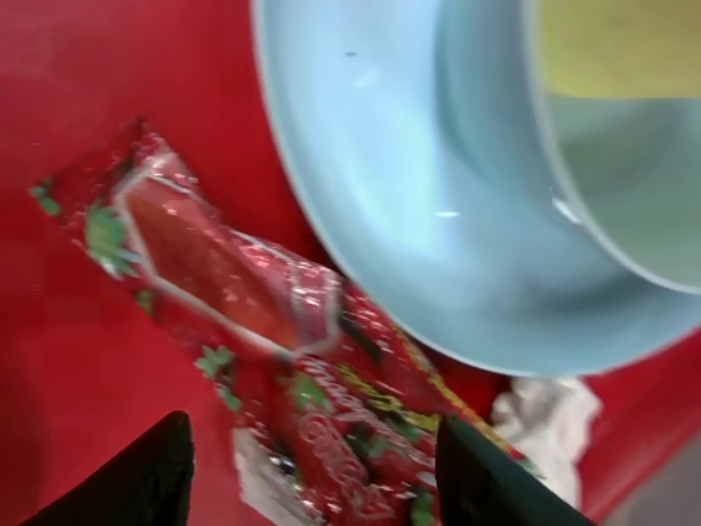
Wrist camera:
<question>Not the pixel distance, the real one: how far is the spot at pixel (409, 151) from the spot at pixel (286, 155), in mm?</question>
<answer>39 mm.</answer>
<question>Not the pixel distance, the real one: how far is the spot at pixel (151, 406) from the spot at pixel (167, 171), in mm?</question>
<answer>63 mm.</answer>
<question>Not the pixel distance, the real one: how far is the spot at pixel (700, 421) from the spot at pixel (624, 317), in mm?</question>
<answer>63 mm.</answer>
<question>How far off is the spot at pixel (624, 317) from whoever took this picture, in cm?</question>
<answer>15.7 cm.</answer>
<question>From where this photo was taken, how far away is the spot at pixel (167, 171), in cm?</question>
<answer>11.0 cm.</answer>
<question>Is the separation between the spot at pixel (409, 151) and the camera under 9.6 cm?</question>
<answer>No.</answer>
